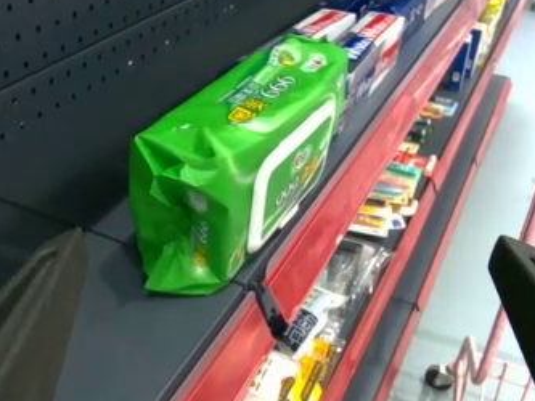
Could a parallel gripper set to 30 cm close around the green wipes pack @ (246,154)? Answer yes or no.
Yes
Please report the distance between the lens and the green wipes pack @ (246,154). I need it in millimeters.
299
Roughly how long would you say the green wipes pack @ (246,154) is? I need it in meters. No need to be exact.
0.21
